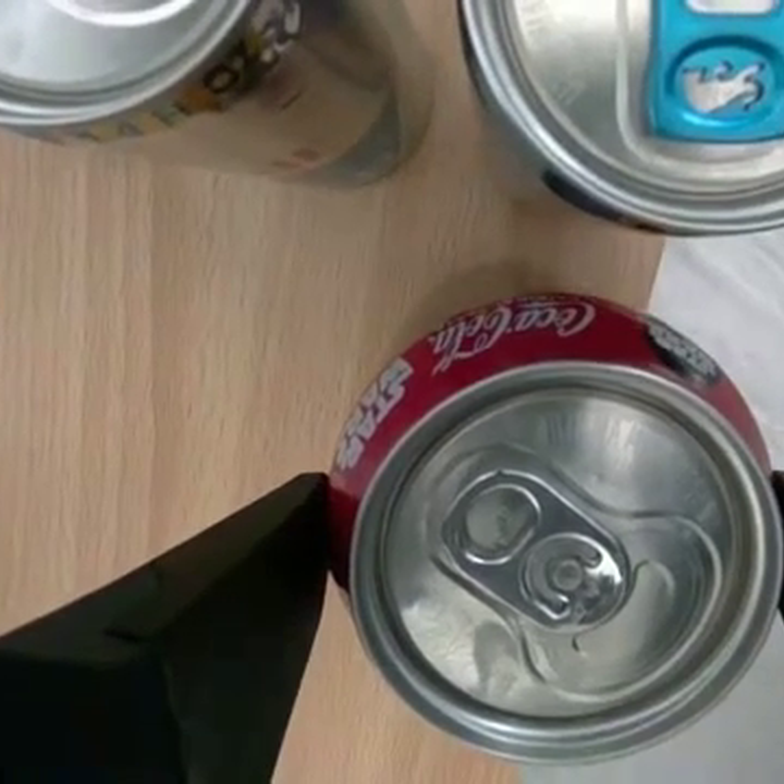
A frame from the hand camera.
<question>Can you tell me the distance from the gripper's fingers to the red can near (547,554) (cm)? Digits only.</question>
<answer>1.8</answer>
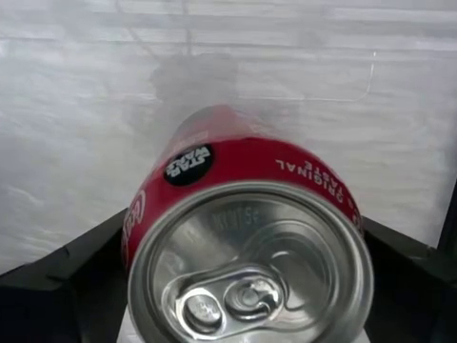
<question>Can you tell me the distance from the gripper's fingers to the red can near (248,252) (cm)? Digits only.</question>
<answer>4.0</answer>
